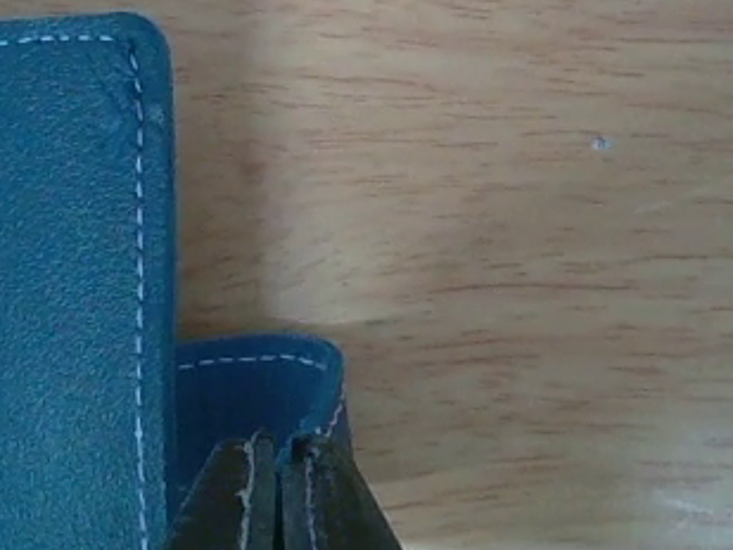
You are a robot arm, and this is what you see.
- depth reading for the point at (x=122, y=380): 11 cm.
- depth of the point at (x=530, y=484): 13 cm.
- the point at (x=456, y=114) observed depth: 12 cm.
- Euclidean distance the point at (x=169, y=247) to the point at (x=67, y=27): 3 cm.
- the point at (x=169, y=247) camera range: 11 cm.
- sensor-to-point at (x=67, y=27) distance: 10 cm.
